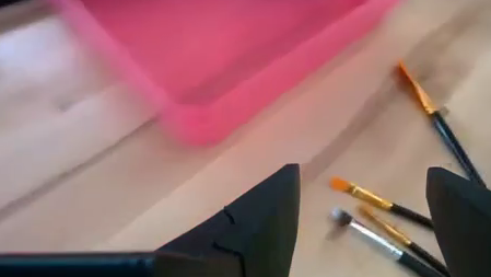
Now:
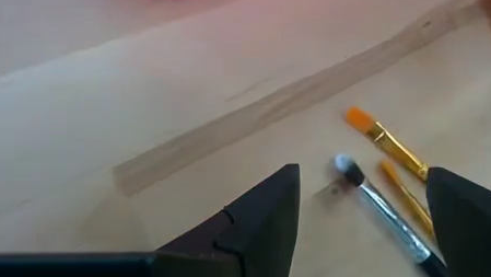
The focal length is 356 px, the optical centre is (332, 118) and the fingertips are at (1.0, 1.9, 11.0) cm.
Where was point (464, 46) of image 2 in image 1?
[392, 117]
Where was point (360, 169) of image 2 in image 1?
[348, 213]
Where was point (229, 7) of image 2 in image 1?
[248, 137]
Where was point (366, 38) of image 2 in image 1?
[331, 132]
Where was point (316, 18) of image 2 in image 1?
[298, 128]
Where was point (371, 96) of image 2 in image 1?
[343, 168]
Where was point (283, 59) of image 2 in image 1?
[286, 160]
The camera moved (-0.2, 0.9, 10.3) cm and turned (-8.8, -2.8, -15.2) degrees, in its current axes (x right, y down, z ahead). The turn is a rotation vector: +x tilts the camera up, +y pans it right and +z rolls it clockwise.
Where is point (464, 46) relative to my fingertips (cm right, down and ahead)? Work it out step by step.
Match in image 1: (392, 117)
Lens distortion: small
Without the rotation = (392, 117) rotated by (8.8, 2.8, 15.2) degrees = (416, 81)
Shift in x = 416 − 464 = -48 px
Pixels from centre = 416 − 332 = 84 px
Depth = (focal length × move right − pixels from centre × move ahead) ÷ shift = (356 × (-0.2) − 84 × 10.3) ÷ (-48) = (-71.2 − 865.2) ÷ (-48) = -936.4 ÷ (-48) = 19.5 cm
Right of the camera = (x − centre x) × depth ÷ focal length = (464 − 332) × 19.5 ÷ 356 = 7.2 cm
Down from the camera = (y − centre y) × depth ÷ focal length = (46 − 118) × 19.5 ÷ 356 = -3.9 cm
Offset = (right, down, depth) − fingertips = (7.2, -3.9, 19.5) − (1.0, 1.9, 11.0) = (6.2, -5.8, 8.5) cm
Between the fingers? no
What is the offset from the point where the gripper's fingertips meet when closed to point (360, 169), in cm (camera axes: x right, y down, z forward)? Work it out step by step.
Match in image 1: (348, 213)
Lens distortion: small, but the point shifts too little to triangulate reliably
Depth ≈ 15.1 cm
Right of the camera = (x − centre x) × depth ÷ focal length = (360 − 332) × 15.1 ÷ 356 = 1.2 cm
Down from the camera = (y − centre y) × depth ÷ focal length = (169 − 118) × 15.1 ÷ 356 = 2.2 cm
Offset = (right, down, depth) − fingertips = (1.2, 2.2, 15.1) − (1.0, 1.9, 11.0) = (0.2, 0.3, 4.1) cm
Between the fingers? no
